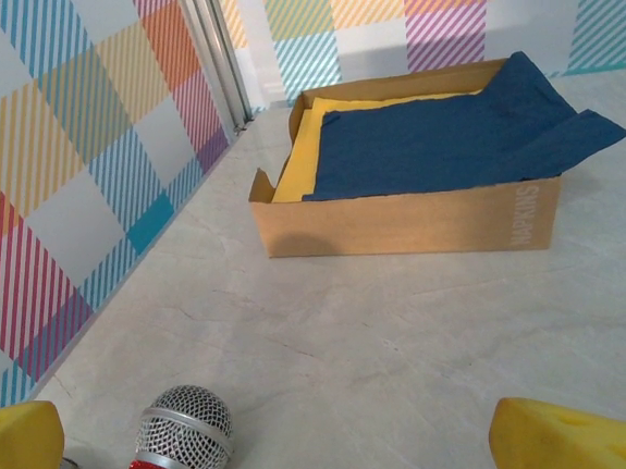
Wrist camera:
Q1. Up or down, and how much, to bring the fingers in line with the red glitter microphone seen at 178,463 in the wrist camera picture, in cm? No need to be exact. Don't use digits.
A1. Down by ten centimetres

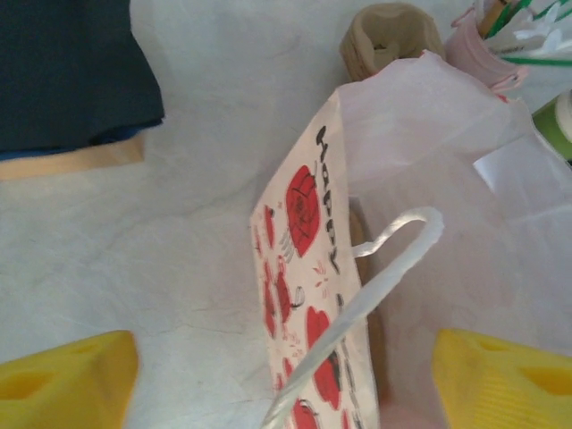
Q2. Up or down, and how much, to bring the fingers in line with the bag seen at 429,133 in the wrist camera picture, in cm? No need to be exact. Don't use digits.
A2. Up by two centimetres

